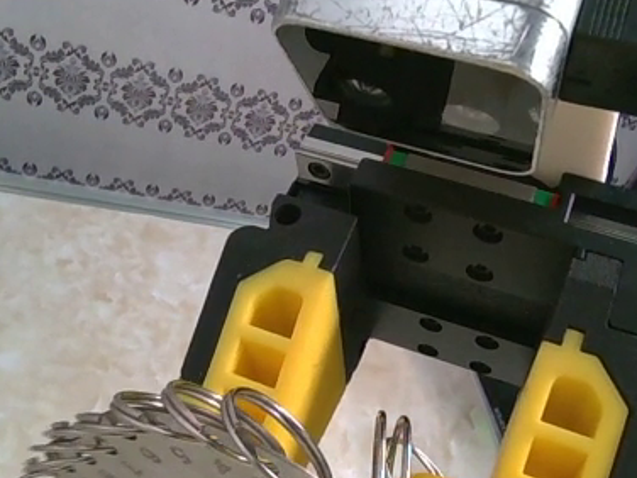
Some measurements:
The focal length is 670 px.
Work out how far the point at x=463, y=188 is from the camera's viewpoint. approx. 14.9 cm
How far off is the point at x=156, y=53 from whoever took this picture? approx. 64.4 cm
Say the depth of the point at x=278, y=105. approx. 69.3 cm
Camera-to-point at x=231, y=172 range? approx. 73.4 cm
How far is the point at x=632, y=248 from me, looking through this camera? approx. 13.6 cm
What's the range from the camera to the point at x=241, y=326? approx. 14.4 cm
depth from camera for the point at x=5, y=24 approx. 61.2 cm
Not the pixel distance, the real one: how far is the point at x=278, y=105 from the point at x=5, y=24? approx. 25.0 cm
